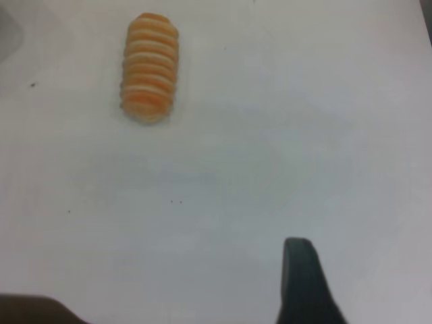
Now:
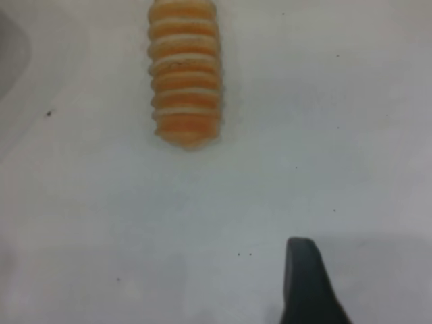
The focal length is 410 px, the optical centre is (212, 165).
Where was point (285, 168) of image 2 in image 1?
[215, 147]
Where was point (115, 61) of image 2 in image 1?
[95, 57]
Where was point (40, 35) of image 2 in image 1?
[36, 30]
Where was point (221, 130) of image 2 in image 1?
[170, 116]
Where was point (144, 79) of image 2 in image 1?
[116, 72]
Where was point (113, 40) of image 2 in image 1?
[96, 43]
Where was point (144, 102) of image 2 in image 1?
[113, 88]
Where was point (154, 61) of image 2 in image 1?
[128, 56]
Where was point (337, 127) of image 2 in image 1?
[255, 126]
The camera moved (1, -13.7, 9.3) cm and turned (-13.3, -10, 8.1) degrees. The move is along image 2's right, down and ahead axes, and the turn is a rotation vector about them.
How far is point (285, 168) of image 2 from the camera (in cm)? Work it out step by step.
Same point in image 1: (215, 147)
Lens distortion: small
With the camera's turn undone = (215, 147) rotated by (13.3, 10, -8.1) degrees = (279, 42)
Shift in y = 42 − 168 = -126 px
Pixels from centre = 42 − 165 = -123 px
Depth = (focal length × move down − pixels from centre × move ahead) / shift = (410 × (-13.7) − (-123) × 9.3) / (-126) = (-5617 − (-1143.9)) / (-126) = -4473.1 / (-126) = 35.5 cm
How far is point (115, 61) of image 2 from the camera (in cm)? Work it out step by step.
Same point in image 1: (95, 57)
Lens distortion: small
With the camera's turn undone = (95, 57) rotated by (13.3, 10, -8.1) degrees = (141, -33)
Shift in y = -33 − 61 = -94 px
Pixels from centre = -33 − 165 = -198 px
Depth = (focal length × move down − pixels from centre × move ahead) / shift = (410 × (-13.7) − (-198) × 9.3) / (-94) = (-5617 − (-1841.4)) / (-94) = -3775.6 / (-94) = 40.2 cm
